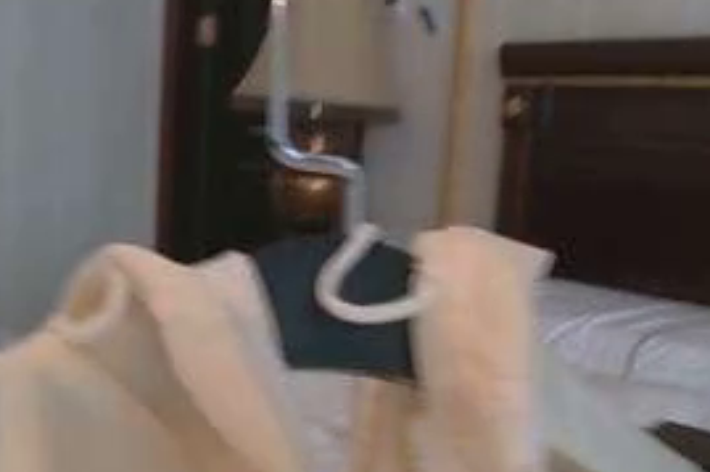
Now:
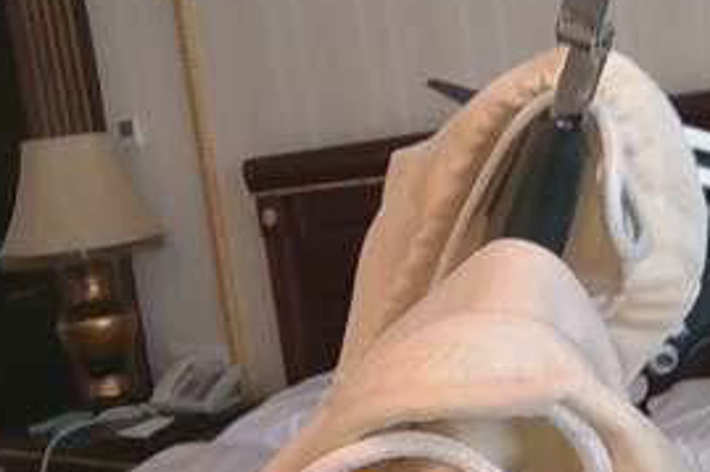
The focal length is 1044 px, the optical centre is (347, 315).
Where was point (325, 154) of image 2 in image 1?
[592, 47]
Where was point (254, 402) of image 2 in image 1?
hidden
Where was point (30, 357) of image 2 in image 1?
[246, 228]
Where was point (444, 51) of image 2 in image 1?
out of view
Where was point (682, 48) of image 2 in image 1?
out of view
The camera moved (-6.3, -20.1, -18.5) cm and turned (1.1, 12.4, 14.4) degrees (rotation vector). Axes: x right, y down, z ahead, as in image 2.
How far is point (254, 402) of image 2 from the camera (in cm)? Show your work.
Same point in image 1: hidden, so can't triangulate
Depth ~ 263.9 cm
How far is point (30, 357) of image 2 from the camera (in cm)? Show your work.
Same point in image 1: (246, 228)
Lens distortion: small
Corrected for the turn = (246, 228) rotated by (-1.1, -12.4, -14.4) degrees = (-5, 303)
Parallax in y = 303 - 357 = -54 px
Pixels from centre = 303 - 315 = -12 px
Depth = (focal length * move down - pixels from centre * move ahead) / parallax = (1044 * (-20.1) - (-12) * (-18.5)) / (-54) = (-20984.4 - 222) / (-54) = -21206.4 / (-54) = 392.7 cm
